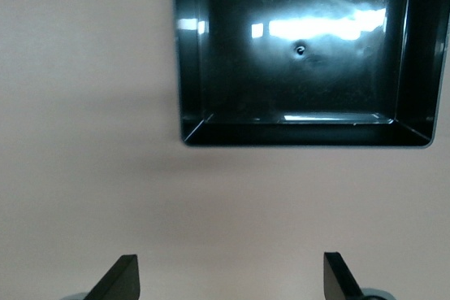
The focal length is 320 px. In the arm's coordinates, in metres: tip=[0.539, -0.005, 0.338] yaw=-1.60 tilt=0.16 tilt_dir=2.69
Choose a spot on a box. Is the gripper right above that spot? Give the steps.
Box: pixel (302, 133)
Spot straight below the gripper: (256, 129)
Error right in the image ≈ 0.067 m
Error up in the image ≈ -0.003 m
Image right, in the arm's axes = (cos(yaw), sin(yaw)) = (cos(-1.60), sin(-1.60)) = (-0.029, -1.000)
Image up, in the arm's axes = (-sin(yaw), cos(yaw)) = (1.000, -0.029)
Move = error right * image right + error up * image up = 0.067 * (-0.029, -1.000) + (-0.003) * (1.000, -0.029) = (-0.005, -0.067) m
Goal = tip + move = (0.539, -0.005) + (-0.005, -0.067) = (0.534, -0.072) m
Distance to move = sqrt((-0.005)^2 + (-0.067)^2) = 0.067 m
Lined up (within 0.02 m)? 0.067 >= 0.02, so no
